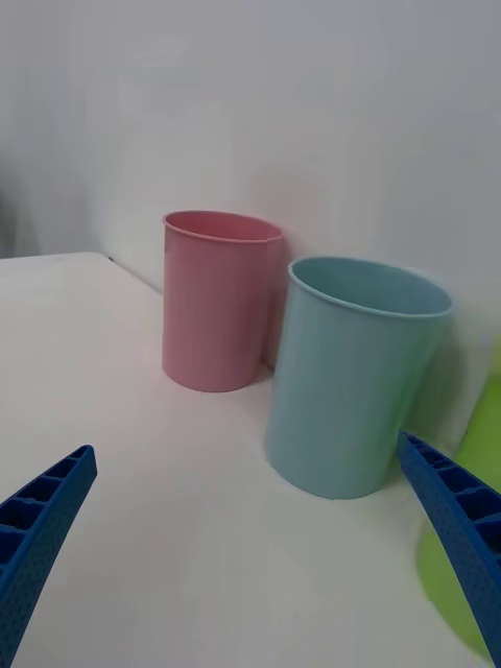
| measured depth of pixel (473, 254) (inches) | 16.2 |
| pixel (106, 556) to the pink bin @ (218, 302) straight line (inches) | 11.9 |
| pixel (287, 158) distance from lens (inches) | 21.8 |
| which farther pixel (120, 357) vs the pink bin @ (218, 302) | pixel (120, 357) |
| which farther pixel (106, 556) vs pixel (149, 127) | pixel (149, 127) |
